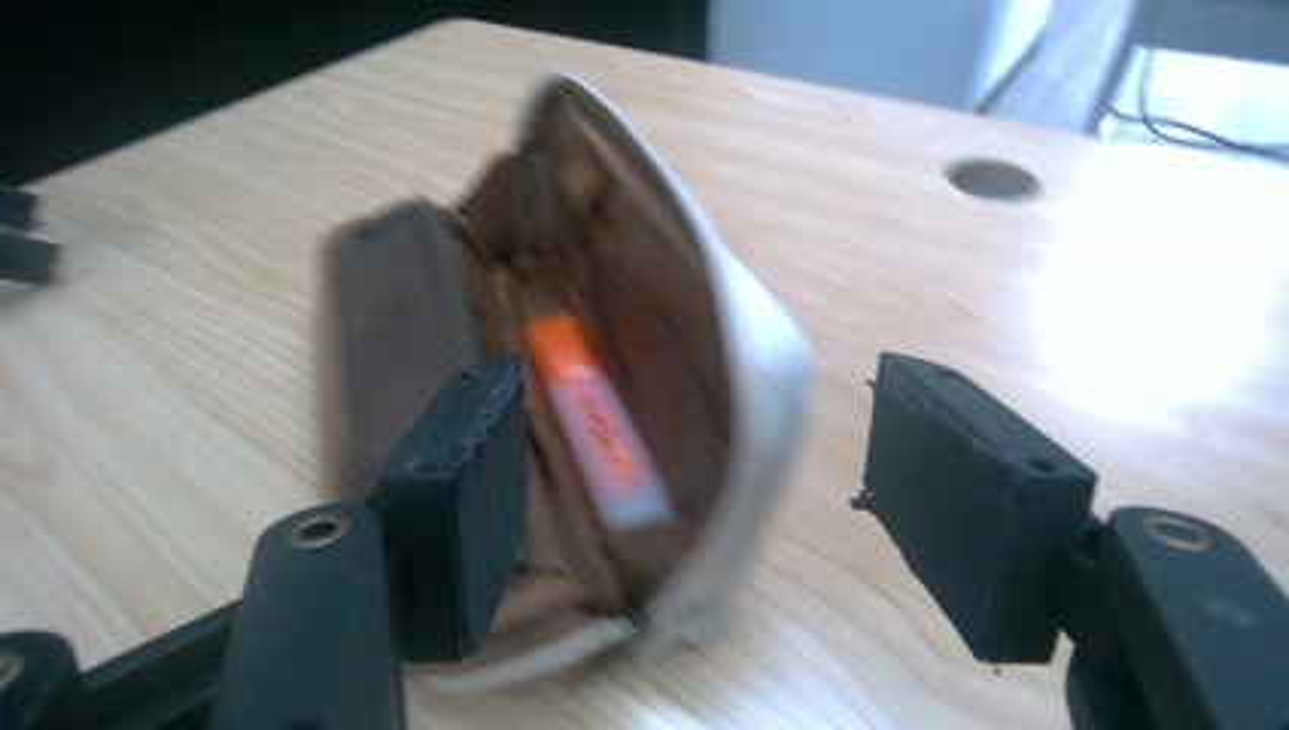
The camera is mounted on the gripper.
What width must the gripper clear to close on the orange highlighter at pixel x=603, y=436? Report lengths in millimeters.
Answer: around 23 mm
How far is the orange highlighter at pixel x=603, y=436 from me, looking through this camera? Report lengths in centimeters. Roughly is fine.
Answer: around 23 cm
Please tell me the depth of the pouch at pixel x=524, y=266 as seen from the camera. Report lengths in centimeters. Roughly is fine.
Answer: around 32 cm
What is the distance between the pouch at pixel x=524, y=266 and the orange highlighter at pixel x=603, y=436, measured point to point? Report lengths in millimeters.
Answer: around 125 mm
